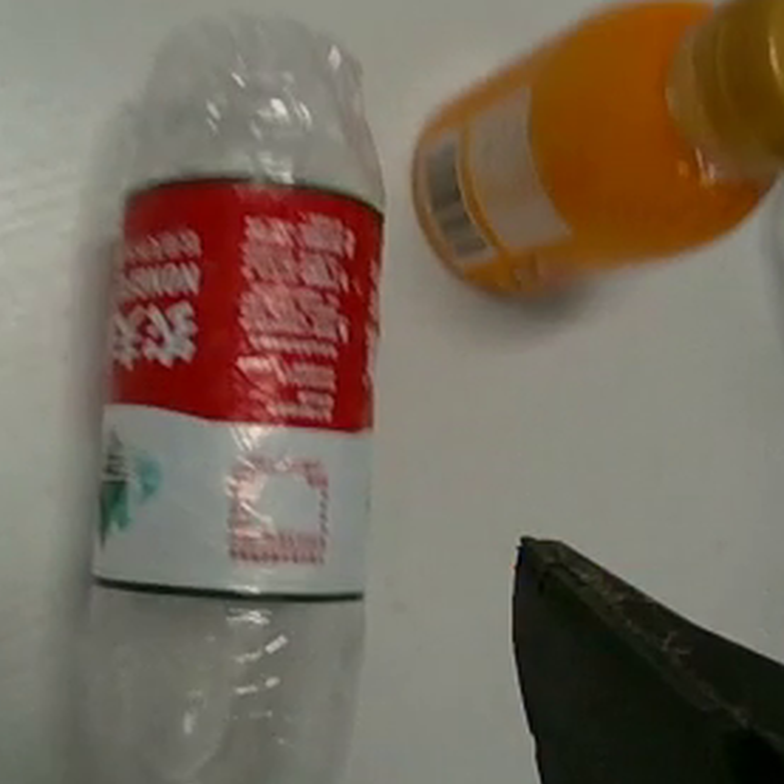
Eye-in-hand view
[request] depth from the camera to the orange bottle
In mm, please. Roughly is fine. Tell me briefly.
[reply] Maybe 243 millimetres.
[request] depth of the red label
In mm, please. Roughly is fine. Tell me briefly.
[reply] Maybe 233 millimetres.
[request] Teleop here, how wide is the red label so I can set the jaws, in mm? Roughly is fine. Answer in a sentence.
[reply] I'd put it at 59 millimetres.
